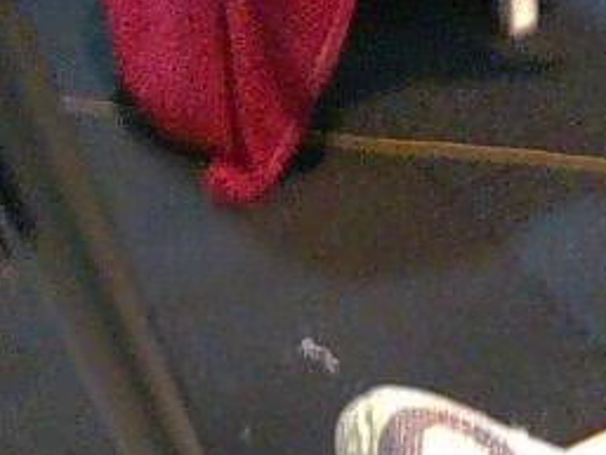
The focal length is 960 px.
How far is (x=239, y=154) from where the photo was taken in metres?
1.477

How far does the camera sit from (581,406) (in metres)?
1.026

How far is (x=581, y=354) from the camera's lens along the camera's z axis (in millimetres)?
1085

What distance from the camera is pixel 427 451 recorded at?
0.110 metres

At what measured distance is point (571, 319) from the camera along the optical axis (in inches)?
44.56
